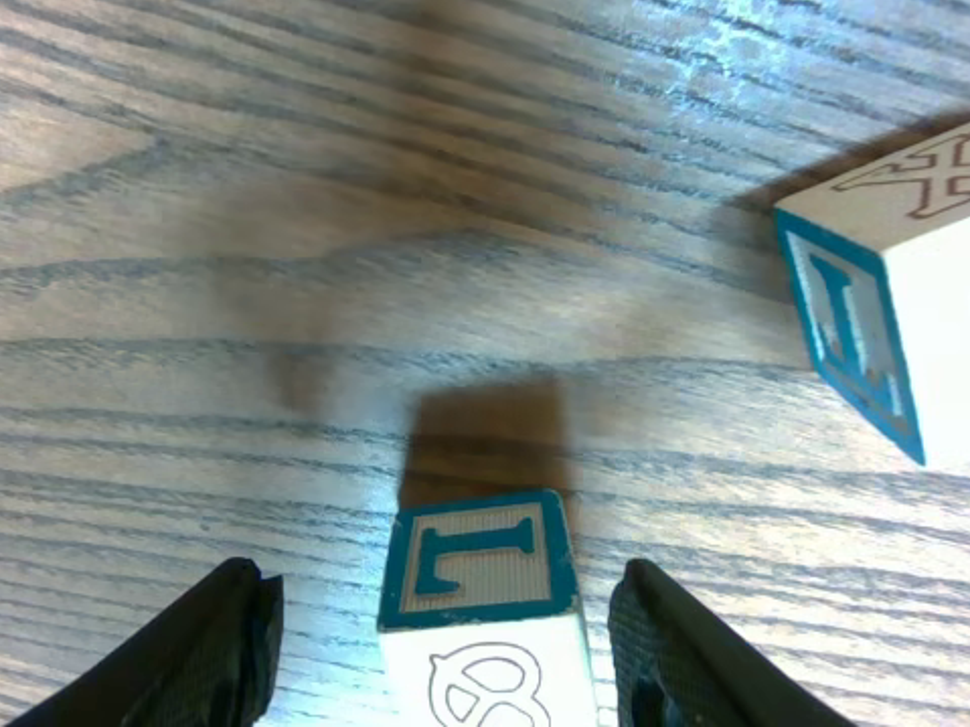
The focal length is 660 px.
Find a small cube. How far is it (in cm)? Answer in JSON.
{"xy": [482, 628], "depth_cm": 8.7}
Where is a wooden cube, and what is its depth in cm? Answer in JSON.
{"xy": [922, 239], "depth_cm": 6.7}
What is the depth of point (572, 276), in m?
0.103
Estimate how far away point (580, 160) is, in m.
0.096
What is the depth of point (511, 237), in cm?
10.1
